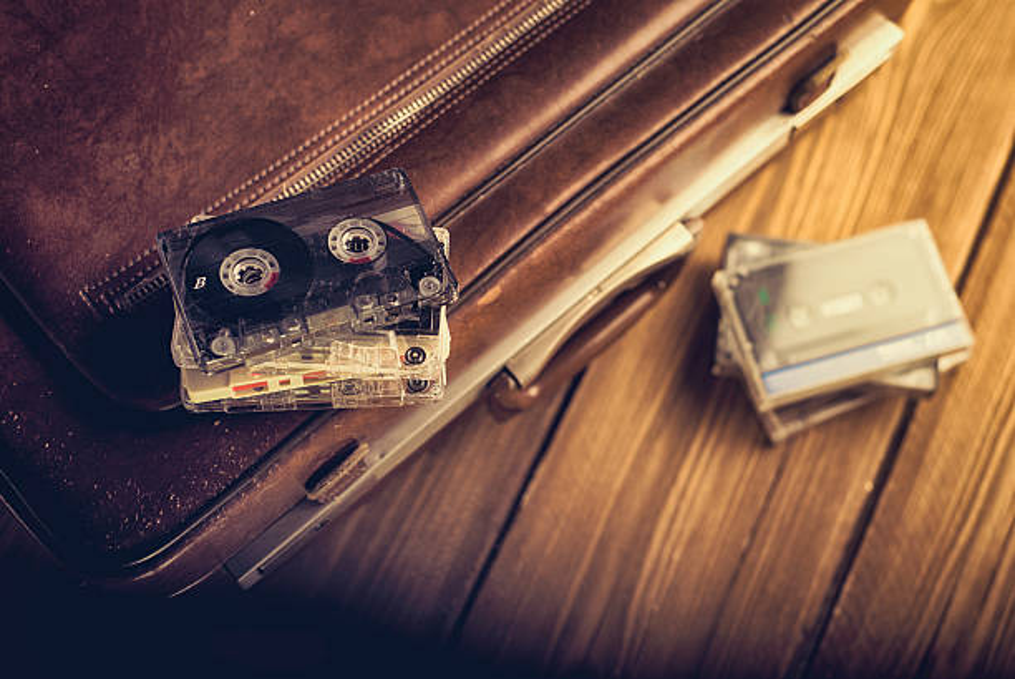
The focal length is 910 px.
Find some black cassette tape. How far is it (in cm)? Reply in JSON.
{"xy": [304, 269], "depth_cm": 32.7}
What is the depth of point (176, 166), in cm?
32.3
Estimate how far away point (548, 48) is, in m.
0.349
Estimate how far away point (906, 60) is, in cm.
47.6
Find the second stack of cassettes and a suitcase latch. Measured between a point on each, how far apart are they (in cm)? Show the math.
Second stack of cassettes: at (836, 324), depth ≈ 43.3 cm
Suitcase latch: at (815, 82), depth ≈ 38.5 cm
Gap across the image ≈ 10.5 cm
Depth gap = 43.3 - 38.5 = 4.8 cm
Total distance = √(gap across the image² + depth gap²) = √(10.5² + 4.8²) = 11.5 cm
